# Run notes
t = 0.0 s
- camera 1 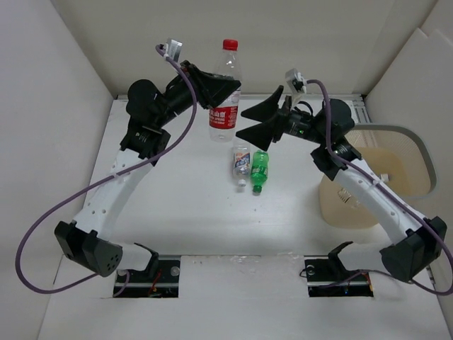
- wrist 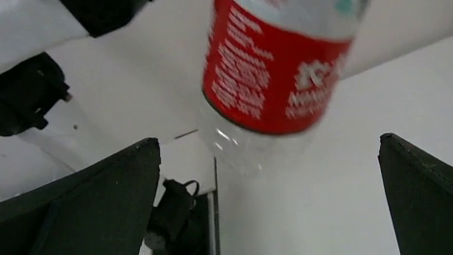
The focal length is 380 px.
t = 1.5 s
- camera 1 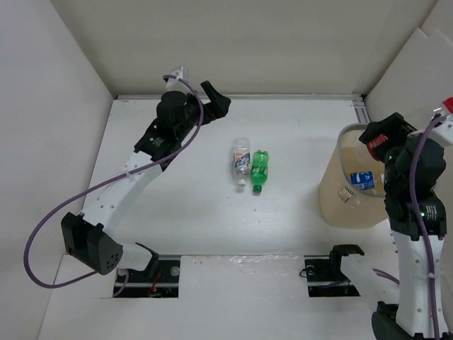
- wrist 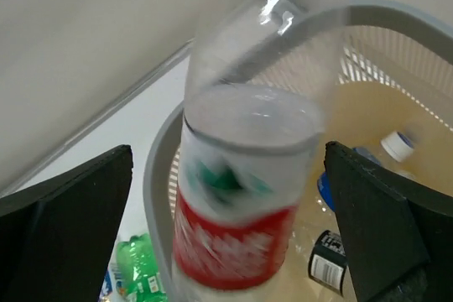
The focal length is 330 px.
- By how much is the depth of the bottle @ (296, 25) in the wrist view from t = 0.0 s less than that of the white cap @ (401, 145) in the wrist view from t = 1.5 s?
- 8.9 inches
